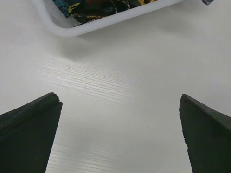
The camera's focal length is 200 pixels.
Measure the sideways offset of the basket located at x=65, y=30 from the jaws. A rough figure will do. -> Left 8cm.
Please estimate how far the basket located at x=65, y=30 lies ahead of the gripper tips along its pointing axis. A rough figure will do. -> 15cm.
